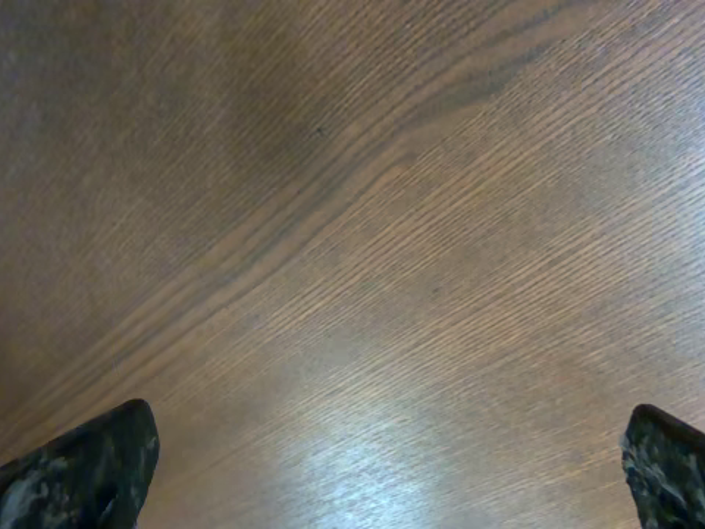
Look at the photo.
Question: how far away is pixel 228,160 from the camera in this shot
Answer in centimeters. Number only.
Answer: 22.1

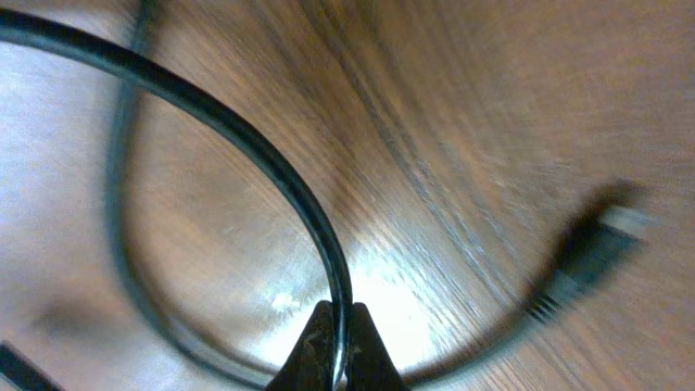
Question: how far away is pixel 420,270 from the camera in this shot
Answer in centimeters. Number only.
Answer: 11.8

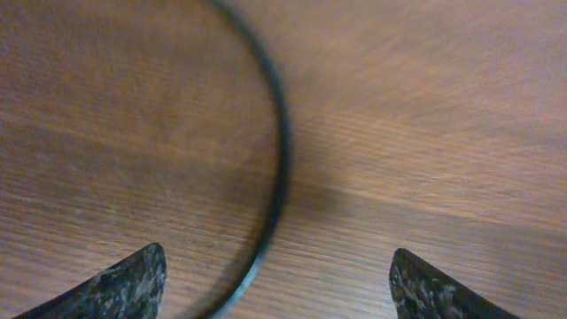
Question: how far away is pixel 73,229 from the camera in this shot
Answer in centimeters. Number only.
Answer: 12.2

